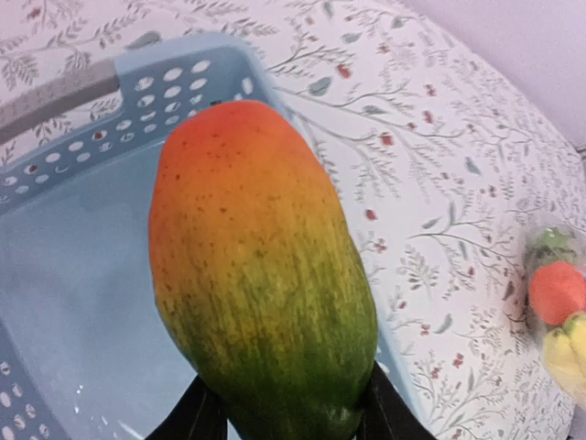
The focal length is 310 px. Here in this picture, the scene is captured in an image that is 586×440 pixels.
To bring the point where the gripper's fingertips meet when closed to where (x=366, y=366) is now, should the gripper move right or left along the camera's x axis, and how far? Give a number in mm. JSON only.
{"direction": "right", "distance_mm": 20}

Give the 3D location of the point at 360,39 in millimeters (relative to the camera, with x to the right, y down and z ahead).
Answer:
(72, -180, 280)

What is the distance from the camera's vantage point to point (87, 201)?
6.58 inches

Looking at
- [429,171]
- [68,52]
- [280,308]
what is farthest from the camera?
[429,171]

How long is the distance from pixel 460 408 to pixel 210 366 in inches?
12.85

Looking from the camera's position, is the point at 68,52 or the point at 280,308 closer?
the point at 280,308

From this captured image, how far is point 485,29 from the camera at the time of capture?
0.34m

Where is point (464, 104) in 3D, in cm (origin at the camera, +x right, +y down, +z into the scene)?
(21.6, -13.7, 33.0)

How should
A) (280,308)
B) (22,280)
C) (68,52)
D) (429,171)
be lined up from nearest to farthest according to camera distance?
(280,308) → (22,280) → (68,52) → (429,171)

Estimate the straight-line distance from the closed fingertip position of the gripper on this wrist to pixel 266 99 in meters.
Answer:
0.12

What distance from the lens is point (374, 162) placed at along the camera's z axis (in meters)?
0.26

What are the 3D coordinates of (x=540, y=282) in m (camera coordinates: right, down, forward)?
(0.293, 0.078, 0.279)

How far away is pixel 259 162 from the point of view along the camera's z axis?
7.8 cm

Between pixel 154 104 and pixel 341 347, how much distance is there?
0.470 feet

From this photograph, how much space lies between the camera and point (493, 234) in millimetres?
311

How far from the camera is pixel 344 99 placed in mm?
257

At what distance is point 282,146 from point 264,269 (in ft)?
0.11

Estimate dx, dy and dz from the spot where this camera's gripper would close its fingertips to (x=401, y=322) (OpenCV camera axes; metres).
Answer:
(0.094, 0.038, 0.150)

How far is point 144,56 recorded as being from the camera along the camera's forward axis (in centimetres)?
11.6

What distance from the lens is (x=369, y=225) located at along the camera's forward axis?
244 mm

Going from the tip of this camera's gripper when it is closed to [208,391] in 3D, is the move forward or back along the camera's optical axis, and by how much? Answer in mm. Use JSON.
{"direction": "back", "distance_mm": 22}

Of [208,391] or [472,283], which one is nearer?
[208,391]

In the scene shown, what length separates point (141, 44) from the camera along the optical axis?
0.20m

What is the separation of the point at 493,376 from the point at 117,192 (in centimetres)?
42.4

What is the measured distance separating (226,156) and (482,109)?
0.40 metres

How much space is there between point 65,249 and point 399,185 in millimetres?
262

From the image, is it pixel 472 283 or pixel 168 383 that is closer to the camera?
pixel 168 383
